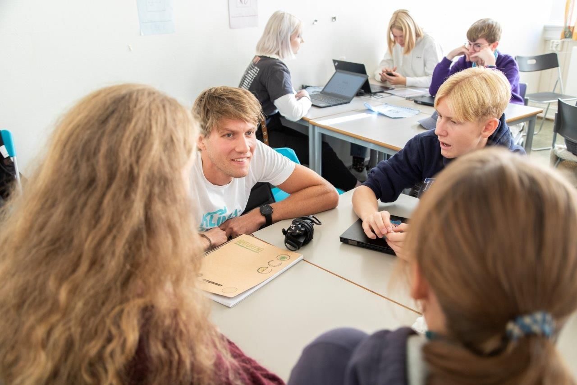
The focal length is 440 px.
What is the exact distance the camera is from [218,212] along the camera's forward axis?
170 cm

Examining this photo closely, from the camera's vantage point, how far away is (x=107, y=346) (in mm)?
646

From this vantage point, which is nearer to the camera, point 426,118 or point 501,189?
point 501,189

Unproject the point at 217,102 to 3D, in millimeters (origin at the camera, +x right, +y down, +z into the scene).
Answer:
(-257, -327, 1603)

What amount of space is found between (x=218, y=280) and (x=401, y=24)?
10.7 feet

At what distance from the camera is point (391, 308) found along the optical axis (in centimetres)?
113

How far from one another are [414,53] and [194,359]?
12.2 feet

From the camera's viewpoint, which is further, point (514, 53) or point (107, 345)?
point (514, 53)

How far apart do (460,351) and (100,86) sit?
2.32 ft

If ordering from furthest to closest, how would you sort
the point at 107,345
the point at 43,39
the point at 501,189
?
the point at 43,39 → the point at 107,345 → the point at 501,189

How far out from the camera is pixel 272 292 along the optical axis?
4.00 ft

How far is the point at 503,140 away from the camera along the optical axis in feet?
5.34

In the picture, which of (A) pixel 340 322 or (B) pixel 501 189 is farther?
(A) pixel 340 322

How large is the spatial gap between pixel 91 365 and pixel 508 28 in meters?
5.67

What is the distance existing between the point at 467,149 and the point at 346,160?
2.66m

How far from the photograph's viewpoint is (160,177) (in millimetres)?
706

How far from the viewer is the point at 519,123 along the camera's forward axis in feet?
9.37

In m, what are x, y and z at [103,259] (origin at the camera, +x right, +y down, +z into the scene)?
(-0.28, 0.10, 0.66)

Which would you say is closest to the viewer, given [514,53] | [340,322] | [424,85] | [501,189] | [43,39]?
[501,189]

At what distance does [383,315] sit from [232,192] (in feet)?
2.77

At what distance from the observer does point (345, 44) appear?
13.1ft

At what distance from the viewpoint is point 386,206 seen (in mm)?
1743

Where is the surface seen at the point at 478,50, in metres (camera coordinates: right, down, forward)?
(1.39, -1.04, 3.24)
